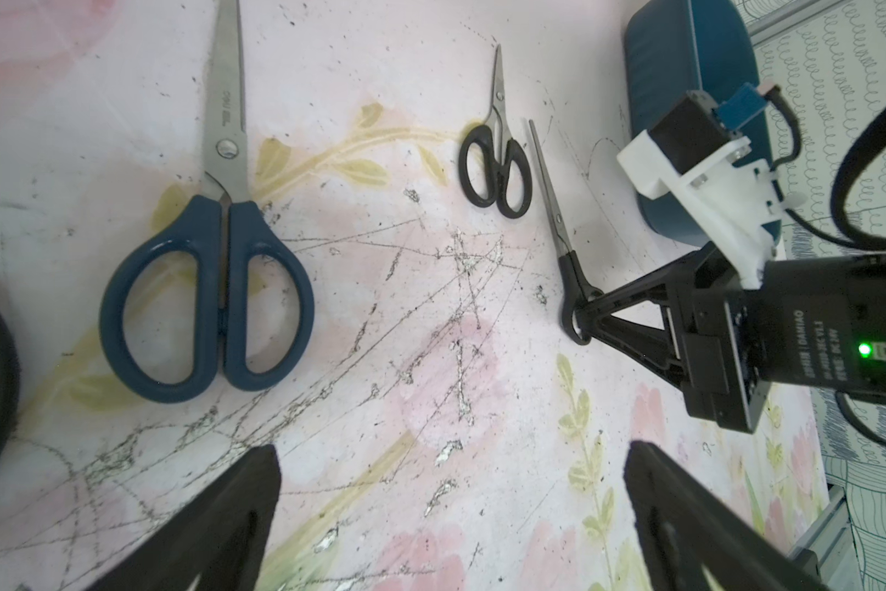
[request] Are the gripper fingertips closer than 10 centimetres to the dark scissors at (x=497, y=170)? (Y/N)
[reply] N
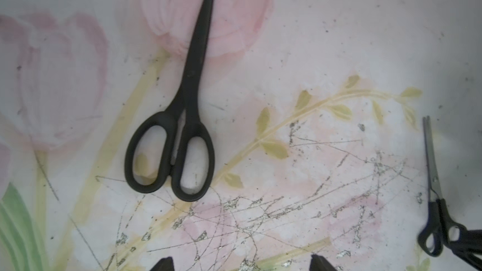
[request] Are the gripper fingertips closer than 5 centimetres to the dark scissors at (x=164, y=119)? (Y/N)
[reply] N
